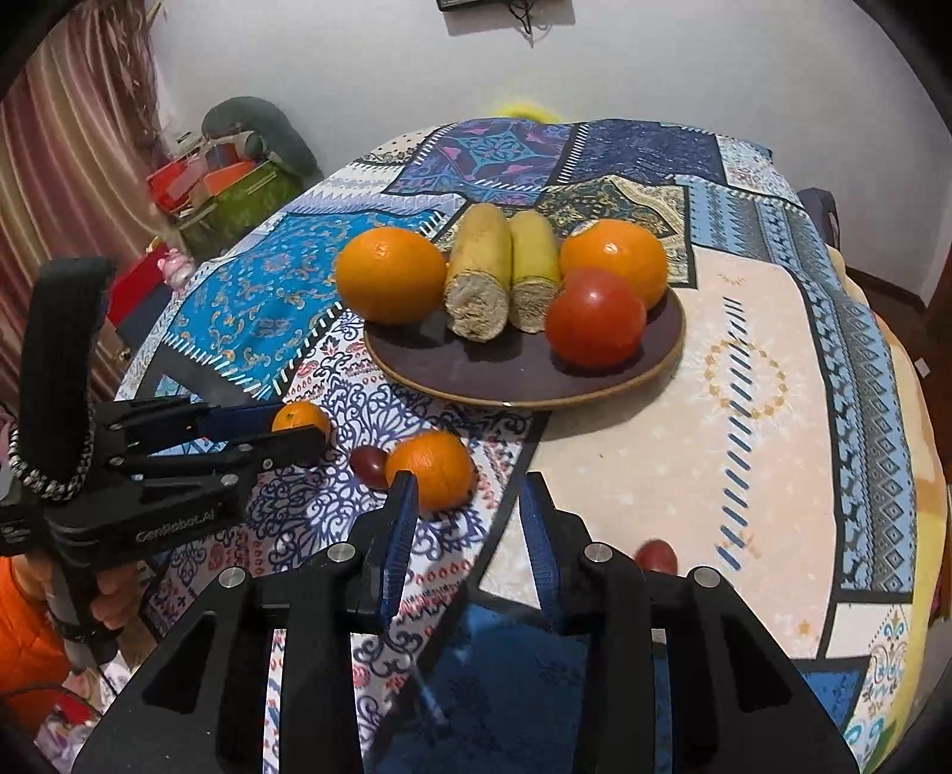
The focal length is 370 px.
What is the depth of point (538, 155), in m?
0.41
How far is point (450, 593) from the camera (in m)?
0.13
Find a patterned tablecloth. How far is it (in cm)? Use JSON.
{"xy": [744, 370], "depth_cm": 16.2}
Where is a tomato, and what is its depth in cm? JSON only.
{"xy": [595, 316], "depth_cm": 14.9}
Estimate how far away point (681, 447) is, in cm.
15.1
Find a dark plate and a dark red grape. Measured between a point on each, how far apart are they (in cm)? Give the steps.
Dark plate: at (524, 370), depth ≈ 18.4 cm
Dark red grape: at (369, 465), depth ≈ 16.8 cm
Gap in the image plane ≈ 8.8 cm
Depth gap = 18.4 - 16.8 = 1.6 cm
Distance = √(gap in the image plane² + depth gap²) = √(8.8² + 1.6²) = 8.9 cm
